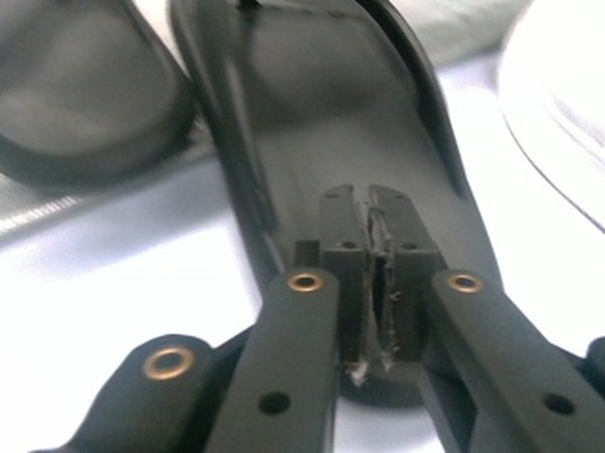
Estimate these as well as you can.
Q1. Estimate how far from the lens the black slipper at (341, 114) is.
A1. approximately 216 mm

Q2. Distance of the spot at (484, 184) from the lens?
A2. approximately 200 mm

Q3. The spot at (225, 253) is how far from the camera?
A3. approximately 177 mm

Q4. Which one is closer to the lens, the spot at (320, 117) or the spot at (133, 255), in this image?
A4. the spot at (133, 255)

Q5. Tell me the distance from the camera to the spot at (201, 157).
A5. approximately 207 mm

Q6. What's the range from the camera to the spot at (503, 142)?
A6. approximately 219 mm

